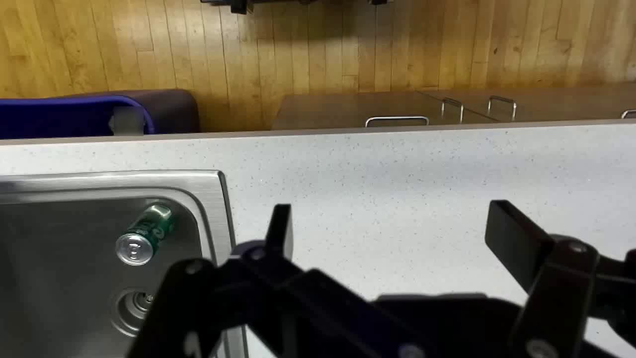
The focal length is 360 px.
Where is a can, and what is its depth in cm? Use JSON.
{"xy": [151, 227], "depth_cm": 53.2}
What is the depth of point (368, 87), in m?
1.34
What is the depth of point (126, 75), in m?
1.32
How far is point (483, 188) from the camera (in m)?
0.52
